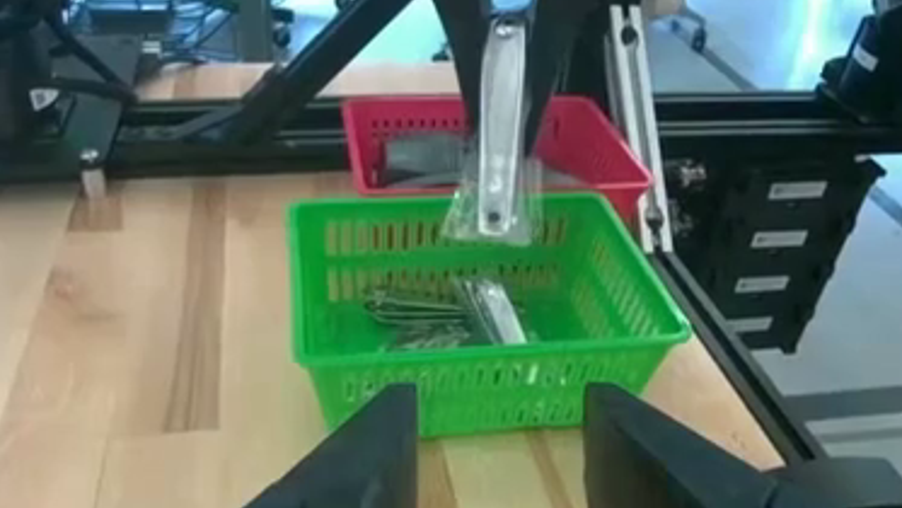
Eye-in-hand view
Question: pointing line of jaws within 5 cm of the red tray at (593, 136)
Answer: no

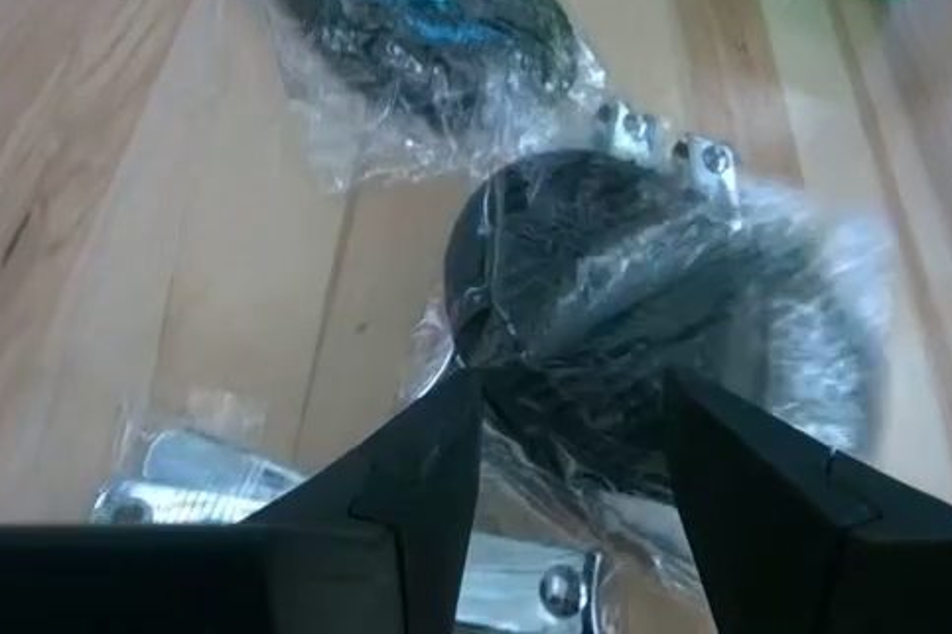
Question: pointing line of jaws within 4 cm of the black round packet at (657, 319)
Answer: yes

